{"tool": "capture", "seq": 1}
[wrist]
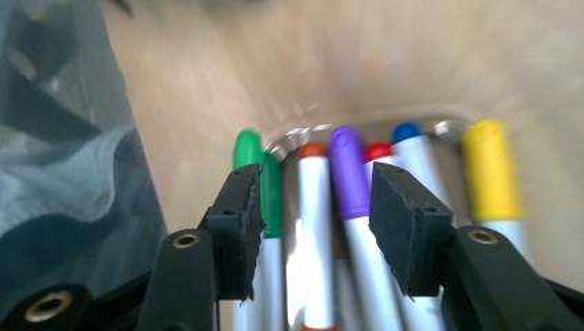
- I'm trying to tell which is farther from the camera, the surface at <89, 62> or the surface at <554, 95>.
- the surface at <89, 62>
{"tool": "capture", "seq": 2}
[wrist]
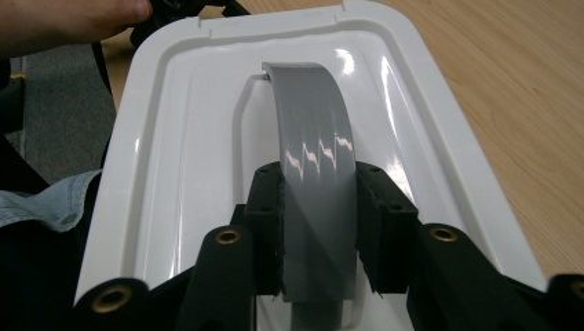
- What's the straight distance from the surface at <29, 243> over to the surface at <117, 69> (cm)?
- 20.9 centimetres
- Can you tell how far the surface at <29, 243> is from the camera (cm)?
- 24.7 centimetres
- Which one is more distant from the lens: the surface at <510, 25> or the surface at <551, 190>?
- the surface at <510, 25>
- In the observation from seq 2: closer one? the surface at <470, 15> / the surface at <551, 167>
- the surface at <551, 167>
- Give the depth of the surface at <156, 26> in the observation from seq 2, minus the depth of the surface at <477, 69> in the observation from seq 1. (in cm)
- 13.4 centimetres
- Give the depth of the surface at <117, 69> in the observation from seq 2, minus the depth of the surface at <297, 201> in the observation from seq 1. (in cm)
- 18.4 centimetres
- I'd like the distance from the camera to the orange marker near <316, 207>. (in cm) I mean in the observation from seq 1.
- 14.7 centimetres
